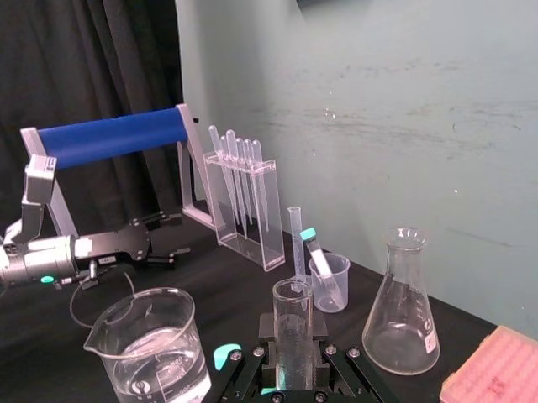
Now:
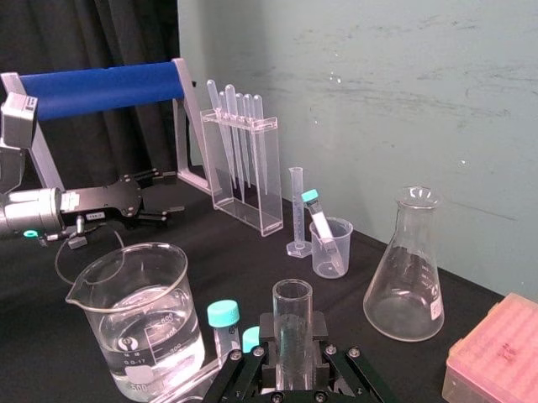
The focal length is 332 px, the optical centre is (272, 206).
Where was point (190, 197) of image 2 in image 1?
[195, 234]
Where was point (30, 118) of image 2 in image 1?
[51, 178]
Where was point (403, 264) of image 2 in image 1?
[397, 298]
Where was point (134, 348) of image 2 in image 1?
[146, 391]
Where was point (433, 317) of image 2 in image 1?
[428, 351]
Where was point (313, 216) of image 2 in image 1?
[312, 253]
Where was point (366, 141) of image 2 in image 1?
[363, 172]
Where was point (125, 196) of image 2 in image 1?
[135, 240]
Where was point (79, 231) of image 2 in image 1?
[92, 275]
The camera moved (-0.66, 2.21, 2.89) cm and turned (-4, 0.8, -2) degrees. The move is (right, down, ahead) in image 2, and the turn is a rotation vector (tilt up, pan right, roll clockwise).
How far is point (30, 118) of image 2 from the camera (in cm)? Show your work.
Match in image 1: (51, 178)
Lens distortion: small
With the camera's turn undone = (51, 178) rotated by (4, -0.8, 2) degrees = (44, 146)
Shift in y = 146 - 118 = 28 px
Pixels from centre = 146 - 206 = -60 px
Depth = (focal length * move down - pixels from centre * move ahead) / shift = (332 * 2.21 - (-60) * 2.89) / 28 = (733.72 - (-173.4)) / 28 = 907.12 / 28 = 32.4 cm
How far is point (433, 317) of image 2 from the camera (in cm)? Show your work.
Match in image 1: (428, 351)
Lens distortion: small
With the camera's turn undone = (428, 351) rotated by (4, -0.8, 2) degrees = (414, 328)
Shift in x = 414 - 433 = -19 px
Pixels from centre = 414 - 272 = 142 px
Depth = (focal length * move right - pixels from centre * move ahead) / shift = (332 * (-0.66) - 142 * 2.89) / (-19) = (-219.12 - 410.38) / (-19) = -629.5 / (-19) = 33.1 cm
